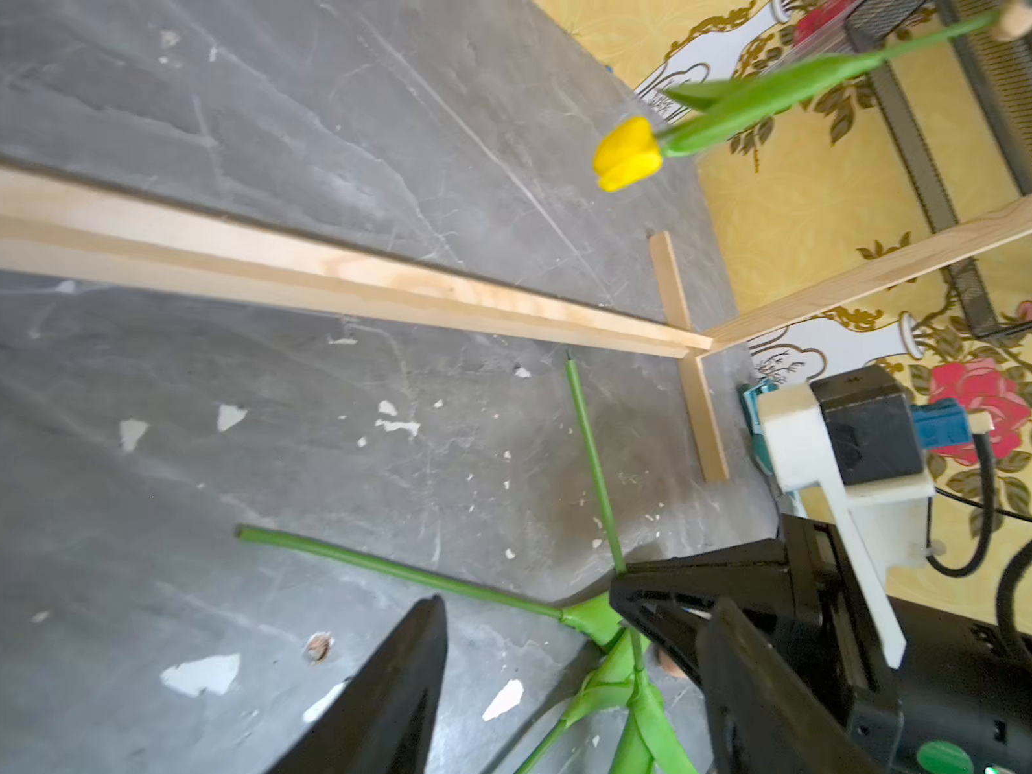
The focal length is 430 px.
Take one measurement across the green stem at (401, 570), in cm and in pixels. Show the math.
True size ≈ 17.9 cm
Endpoints: (236, 529), (563, 612)
Size in pixels = √((563 - 236)² + (612 - 529)²) = 337 px
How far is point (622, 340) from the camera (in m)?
0.366
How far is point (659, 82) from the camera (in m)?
0.670
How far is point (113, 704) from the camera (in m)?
0.137
